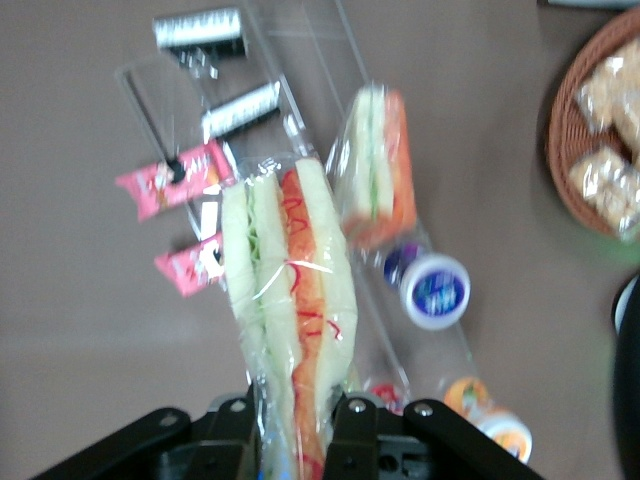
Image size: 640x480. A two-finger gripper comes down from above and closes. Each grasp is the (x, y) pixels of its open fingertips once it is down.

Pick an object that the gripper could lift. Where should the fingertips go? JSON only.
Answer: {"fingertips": [[234, 90], [258, 139]]}

